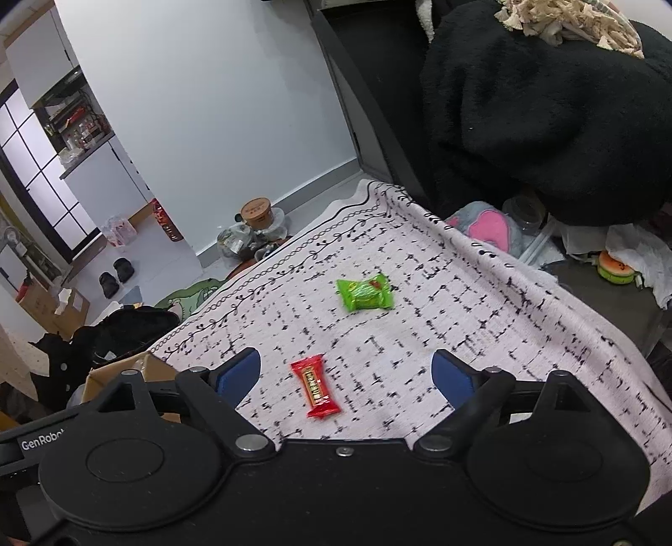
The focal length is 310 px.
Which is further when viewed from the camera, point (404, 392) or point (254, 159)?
point (254, 159)

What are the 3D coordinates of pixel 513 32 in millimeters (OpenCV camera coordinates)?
(193, -279, 237)

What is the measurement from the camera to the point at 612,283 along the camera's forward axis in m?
0.289

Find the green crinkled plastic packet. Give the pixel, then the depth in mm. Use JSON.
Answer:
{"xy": [364, 292], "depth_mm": 344}

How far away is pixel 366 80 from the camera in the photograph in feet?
1.030

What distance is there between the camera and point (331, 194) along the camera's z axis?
1460 mm

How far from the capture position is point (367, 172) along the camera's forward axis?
1.480m

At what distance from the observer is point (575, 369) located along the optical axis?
0.214m

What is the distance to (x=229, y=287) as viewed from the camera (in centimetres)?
47.3

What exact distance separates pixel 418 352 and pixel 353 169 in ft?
4.433

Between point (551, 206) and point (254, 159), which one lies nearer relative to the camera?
point (551, 206)

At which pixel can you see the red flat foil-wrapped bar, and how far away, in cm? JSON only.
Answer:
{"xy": [315, 387], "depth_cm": 30.1}

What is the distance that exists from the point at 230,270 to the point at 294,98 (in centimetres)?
79.0

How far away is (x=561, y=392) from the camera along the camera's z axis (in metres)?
0.071

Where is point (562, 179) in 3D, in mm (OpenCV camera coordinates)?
(219, -98, 251)

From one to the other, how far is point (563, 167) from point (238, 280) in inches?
18.28

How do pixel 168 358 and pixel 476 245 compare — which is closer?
pixel 476 245

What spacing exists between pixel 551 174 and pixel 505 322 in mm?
161

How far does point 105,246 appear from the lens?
210.3 centimetres
